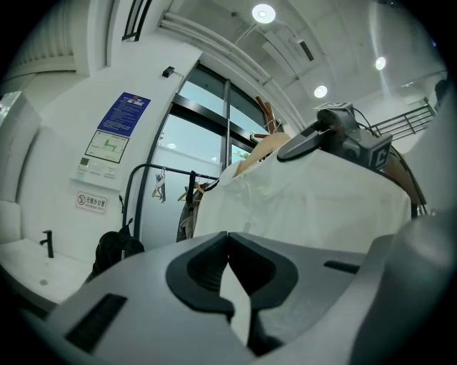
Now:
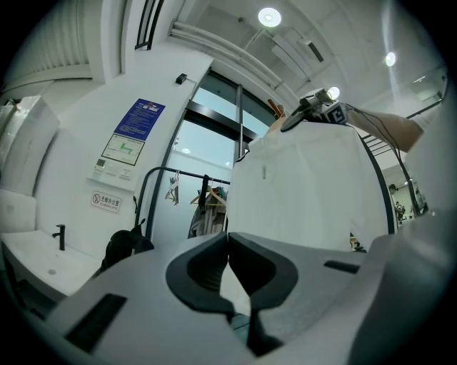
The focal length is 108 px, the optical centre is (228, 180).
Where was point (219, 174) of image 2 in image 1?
[206, 169]
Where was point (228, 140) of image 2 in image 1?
[214, 135]
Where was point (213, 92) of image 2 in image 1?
[201, 86]
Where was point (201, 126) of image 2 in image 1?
[187, 120]
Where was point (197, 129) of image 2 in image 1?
[183, 123]
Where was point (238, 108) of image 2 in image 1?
[226, 102]
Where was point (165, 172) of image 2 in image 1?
[150, 169]
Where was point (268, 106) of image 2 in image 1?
[255, 102]
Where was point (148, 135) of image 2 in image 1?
[132, 131]
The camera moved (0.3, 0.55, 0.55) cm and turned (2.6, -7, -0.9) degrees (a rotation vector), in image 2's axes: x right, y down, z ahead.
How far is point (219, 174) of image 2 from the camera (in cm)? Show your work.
Match in image 1: (206, 169)
Lens distortion: small
Without the rotation = (206, 169) rotated by (-2.6, 7, 0.9) degrees = (220, 174)
Disparity in x = 220 - 219 = 1 px, too small to triangulate
Estimated depth: about 140.6 cm
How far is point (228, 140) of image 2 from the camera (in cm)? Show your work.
Match in image 1: (214, 135)
Lens distortion: small
Without the rotation = (214, 135) rotated by (-2.6, 7, 0.9) degrees = (228, 141)
Disparity in y = 141 - 140 = 1 px, too small to triangulate
Estimated depth: about 166.9 cm
